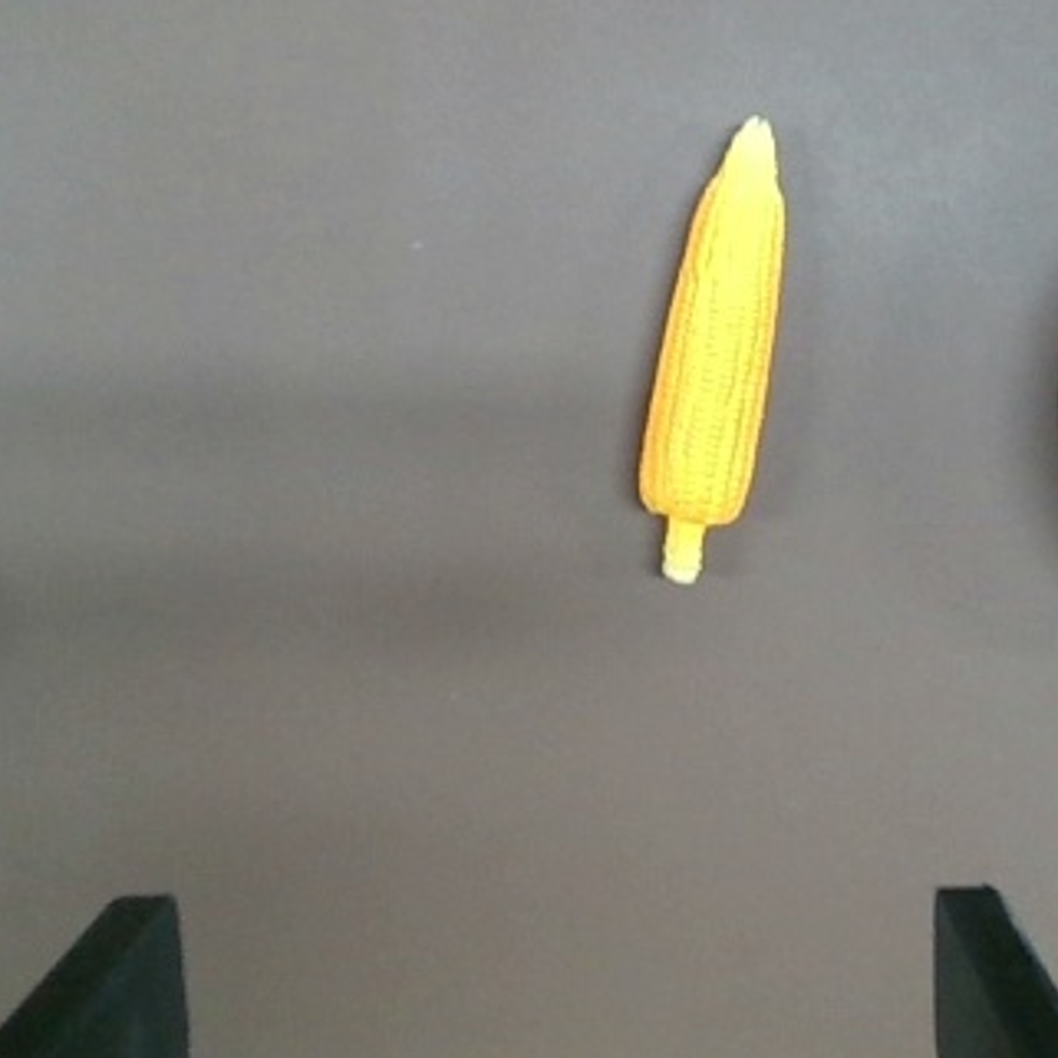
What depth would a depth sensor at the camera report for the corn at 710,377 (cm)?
55.6 cm.
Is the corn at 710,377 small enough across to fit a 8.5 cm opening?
Yes.
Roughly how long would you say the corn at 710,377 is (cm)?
21.0 cm.
